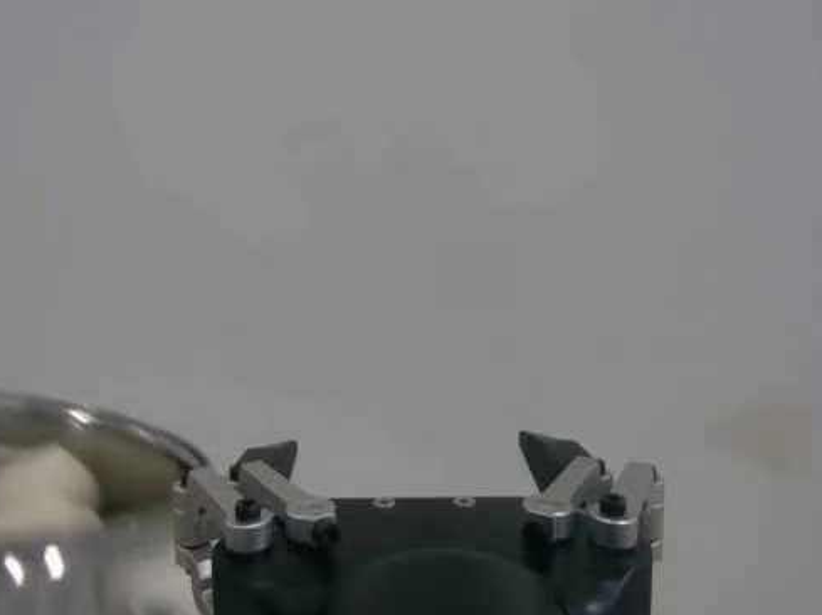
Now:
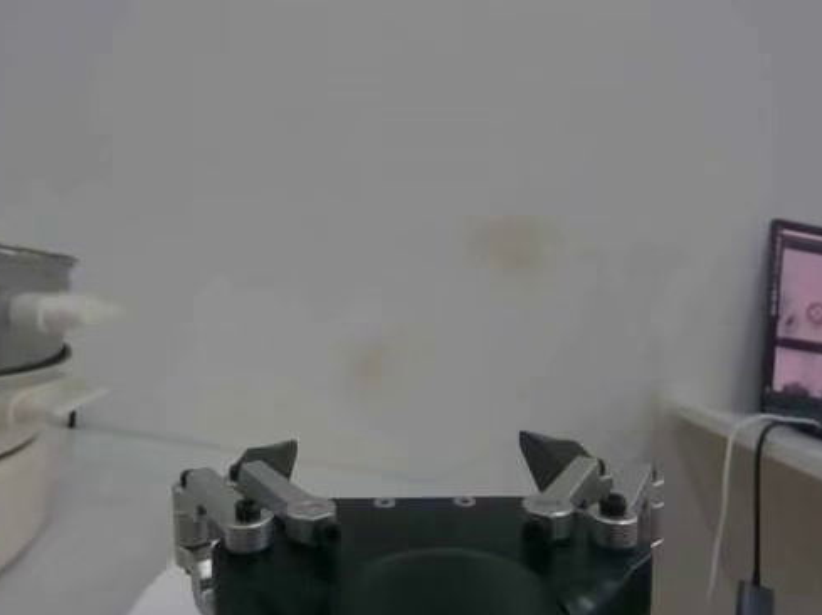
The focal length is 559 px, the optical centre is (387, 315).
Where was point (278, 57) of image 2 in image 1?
[445, 187]
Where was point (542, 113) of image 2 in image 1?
[785, 242]
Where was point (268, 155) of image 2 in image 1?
[429, 296]
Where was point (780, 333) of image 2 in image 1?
out of view
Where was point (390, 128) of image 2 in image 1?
[577, 264]
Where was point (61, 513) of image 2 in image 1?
out of view
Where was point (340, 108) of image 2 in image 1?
[515, 242]
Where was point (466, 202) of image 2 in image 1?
[678, 356]
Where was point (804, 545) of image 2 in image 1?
out of view
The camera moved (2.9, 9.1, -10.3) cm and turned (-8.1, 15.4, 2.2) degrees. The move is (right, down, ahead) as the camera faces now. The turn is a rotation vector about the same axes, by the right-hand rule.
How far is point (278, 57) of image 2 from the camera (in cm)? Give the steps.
Match in image 1: (445, 187)
Lens distortion: small
Without the rotation = (445, 187) rotated by (8.1, -15.4, -2.2) degrees = (286, 99)
Parallax in y = 99 - 57 = 42 px
Pixels from centre = 99 - 315 = -216 px
Depth = (focal length * move down - pixels from centre * move ahead) / parallax = (559 * 9.1 - (-216) * (-10.3)) / 42 = (5086.9 - 2224.8) / 42 = 2862.1 / 42 = 68.1 cm
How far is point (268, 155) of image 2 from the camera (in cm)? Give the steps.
Match in image 1: (429, 296)
Lens distortion: small
Without the rotation = (429, 296) rotated by (8.1, -15.4, -2.2) degrees = (274, 216)
Parallax in y = 216 - 155 = 61 px
Pixels from centre = 216 - 315 = -99 px
Depth = (focal length * move down - pixels from centre * move ahead) / parallax = (559 * 9.1 - (-99) * (-10.3)) / 61 = (5086.9 - 1019.7) / 61 = 4067.2 / 61 = 66.7 cm
